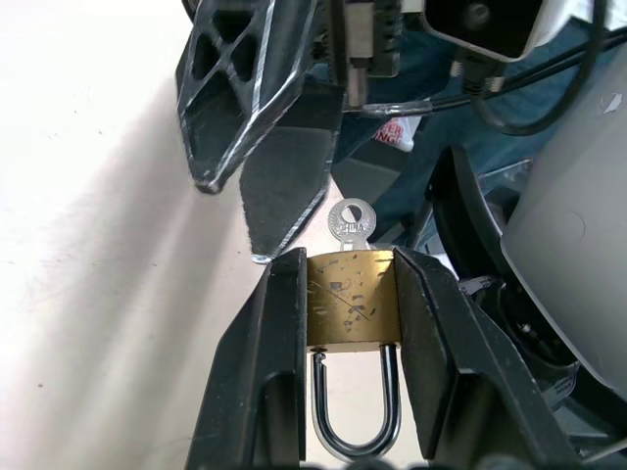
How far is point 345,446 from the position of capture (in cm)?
8.7

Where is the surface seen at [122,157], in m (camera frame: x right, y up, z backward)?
(-0.113, 0.047, -0.227)

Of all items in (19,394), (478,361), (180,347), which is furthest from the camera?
(180,347)

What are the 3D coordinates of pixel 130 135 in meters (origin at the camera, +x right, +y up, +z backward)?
(-0.114, 0.063, -0.239)

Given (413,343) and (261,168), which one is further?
(261,168)

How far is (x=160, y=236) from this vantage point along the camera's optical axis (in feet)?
0.68

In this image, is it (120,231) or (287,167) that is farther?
(120,231)

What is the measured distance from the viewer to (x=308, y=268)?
0.10 metres

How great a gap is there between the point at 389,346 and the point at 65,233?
0.17m

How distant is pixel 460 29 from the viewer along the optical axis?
0.13 meters

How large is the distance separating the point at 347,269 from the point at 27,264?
156 millimetres

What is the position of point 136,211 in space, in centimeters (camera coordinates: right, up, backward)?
(-9.7, 1.4, -21.1)

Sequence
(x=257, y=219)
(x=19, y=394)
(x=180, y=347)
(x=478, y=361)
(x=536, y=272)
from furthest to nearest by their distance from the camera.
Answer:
(x=536, y=272) → (x=180, y=347) → (x=19, y=394) → (x=257, y=219) → (x=478, y=361)

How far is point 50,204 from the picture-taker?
0.19 meters

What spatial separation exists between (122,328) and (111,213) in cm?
6.5

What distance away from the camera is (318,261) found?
95 millimetres

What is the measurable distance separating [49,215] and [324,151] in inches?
6.11

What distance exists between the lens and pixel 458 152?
459 millimetres

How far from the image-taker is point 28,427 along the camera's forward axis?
0.458 ft

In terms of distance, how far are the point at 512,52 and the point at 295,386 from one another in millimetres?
136

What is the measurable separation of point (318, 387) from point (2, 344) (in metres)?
0.14

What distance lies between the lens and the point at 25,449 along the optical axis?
0.446 feet

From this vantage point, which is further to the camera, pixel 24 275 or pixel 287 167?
pixel 24 275
